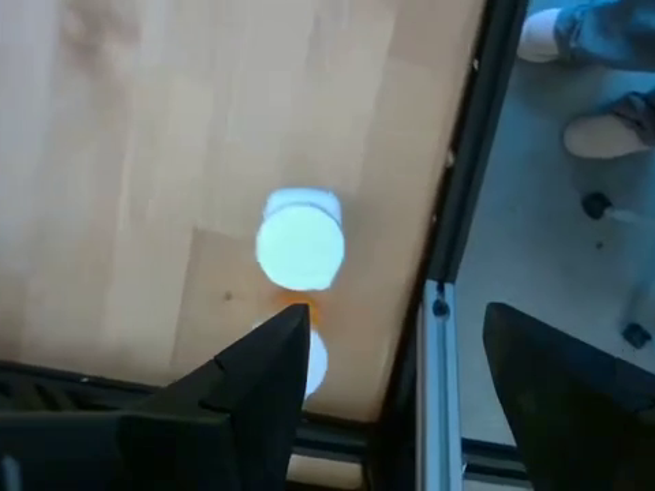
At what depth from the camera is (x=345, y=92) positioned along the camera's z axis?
0.880ft

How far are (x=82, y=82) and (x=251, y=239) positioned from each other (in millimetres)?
133

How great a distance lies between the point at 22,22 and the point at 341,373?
0.28 meters

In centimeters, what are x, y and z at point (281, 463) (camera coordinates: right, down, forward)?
(-0.9, 4.1, 8.3)

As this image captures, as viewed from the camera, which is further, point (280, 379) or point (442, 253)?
point (442, 253)

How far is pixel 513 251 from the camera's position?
1.13 metres

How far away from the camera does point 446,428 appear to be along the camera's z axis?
0.771 ft

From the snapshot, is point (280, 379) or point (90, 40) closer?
point (280, 379)

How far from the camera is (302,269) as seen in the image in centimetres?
20.0

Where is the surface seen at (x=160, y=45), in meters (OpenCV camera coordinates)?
(-0.097, -0.116, 0.262)

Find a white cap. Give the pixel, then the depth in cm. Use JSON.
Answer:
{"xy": [300, 246], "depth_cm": 19.8}

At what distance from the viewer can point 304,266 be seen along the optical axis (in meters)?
0.20

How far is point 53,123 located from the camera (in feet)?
0.88

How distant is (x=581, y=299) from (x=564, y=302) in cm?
5.2

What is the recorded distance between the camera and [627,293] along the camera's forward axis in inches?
45.54

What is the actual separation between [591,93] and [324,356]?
3.785ft

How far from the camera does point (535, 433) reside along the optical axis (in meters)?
0.08

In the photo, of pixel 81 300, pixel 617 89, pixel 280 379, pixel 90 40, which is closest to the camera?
pixel 280 379
